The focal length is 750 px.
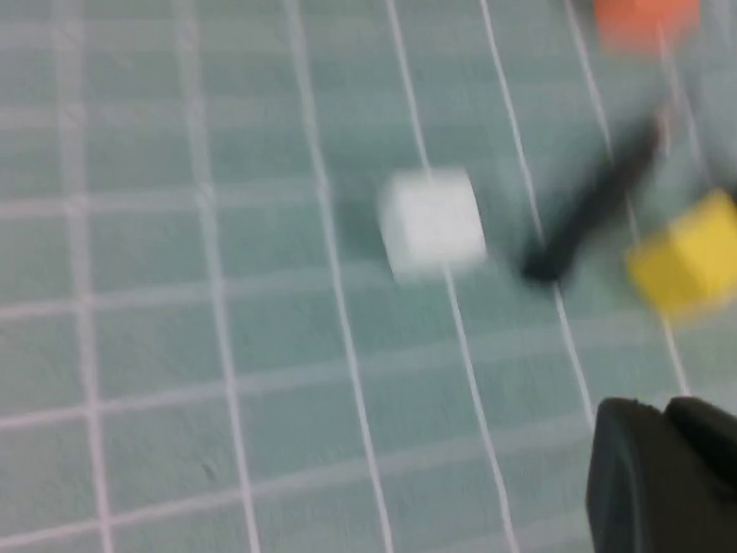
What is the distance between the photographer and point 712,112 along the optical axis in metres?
0.406

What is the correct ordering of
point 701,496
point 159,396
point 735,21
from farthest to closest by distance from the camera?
point 735,21
point 159,396
point 701,496

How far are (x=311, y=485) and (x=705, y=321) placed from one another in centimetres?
20.2

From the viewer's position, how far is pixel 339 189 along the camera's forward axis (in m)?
0.340

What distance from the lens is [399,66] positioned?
37.4cm

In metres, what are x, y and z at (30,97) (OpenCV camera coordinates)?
(-0.142, -0.075, 0.324)

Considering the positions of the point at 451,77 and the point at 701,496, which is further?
the point at 451,77

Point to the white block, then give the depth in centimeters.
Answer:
(431, 219), 31.1 centimeters

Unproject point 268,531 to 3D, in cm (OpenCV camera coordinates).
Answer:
(-3.8, 9.6, 28.3)

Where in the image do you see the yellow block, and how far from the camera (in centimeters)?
[696,253], 32.5 centimeters

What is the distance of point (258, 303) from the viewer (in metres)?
0.313

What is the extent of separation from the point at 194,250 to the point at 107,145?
59mm

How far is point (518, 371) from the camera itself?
12.93 inches

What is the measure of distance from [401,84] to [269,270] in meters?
0.119

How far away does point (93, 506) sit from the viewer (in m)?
0.273

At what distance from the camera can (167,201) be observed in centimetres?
32.0

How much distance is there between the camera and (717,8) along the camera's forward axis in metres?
0.437

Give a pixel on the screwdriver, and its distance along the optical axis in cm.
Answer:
(591, 203), 36.3 cm

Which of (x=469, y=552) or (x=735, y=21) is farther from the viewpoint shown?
(x=735, y=21)

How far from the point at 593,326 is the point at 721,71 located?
17.8cm
